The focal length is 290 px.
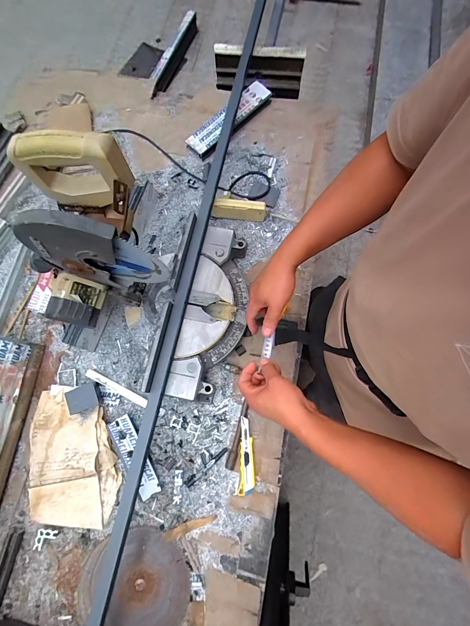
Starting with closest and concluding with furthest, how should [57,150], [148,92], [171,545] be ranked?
[57,150] → [171,545] → [148,92]

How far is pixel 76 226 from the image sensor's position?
409 millimetres

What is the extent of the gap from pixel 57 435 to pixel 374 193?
90.5 centimetres

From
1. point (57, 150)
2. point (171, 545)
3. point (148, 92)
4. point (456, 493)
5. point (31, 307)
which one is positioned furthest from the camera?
point (148, 92)

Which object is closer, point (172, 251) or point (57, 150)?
point (57, 150)

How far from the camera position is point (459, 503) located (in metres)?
0.306

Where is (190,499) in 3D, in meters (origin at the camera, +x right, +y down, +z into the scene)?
(-0.111, 0.469, 0.727)

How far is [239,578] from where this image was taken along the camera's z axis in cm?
67.7

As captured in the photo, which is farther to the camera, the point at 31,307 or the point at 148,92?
the point at 148,92

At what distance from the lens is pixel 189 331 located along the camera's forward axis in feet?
2.433

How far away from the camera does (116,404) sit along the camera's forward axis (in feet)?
2.570

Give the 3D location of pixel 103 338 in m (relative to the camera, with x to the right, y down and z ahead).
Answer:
(-0.370, 0.073, 0.813)

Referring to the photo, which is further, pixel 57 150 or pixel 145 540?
pixel 145 540

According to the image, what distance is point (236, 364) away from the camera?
798mm

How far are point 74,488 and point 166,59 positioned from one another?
8.527 feet

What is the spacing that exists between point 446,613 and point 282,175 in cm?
188.4

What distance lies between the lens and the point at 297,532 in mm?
1293

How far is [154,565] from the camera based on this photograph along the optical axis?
2.302ft

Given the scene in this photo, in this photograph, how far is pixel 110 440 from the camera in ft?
2.476

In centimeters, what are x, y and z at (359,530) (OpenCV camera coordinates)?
(56.3, 98.4, 131.1)

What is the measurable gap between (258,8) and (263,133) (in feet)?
1.615

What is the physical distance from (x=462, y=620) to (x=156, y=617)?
1.394m

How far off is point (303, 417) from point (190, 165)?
2.855ft
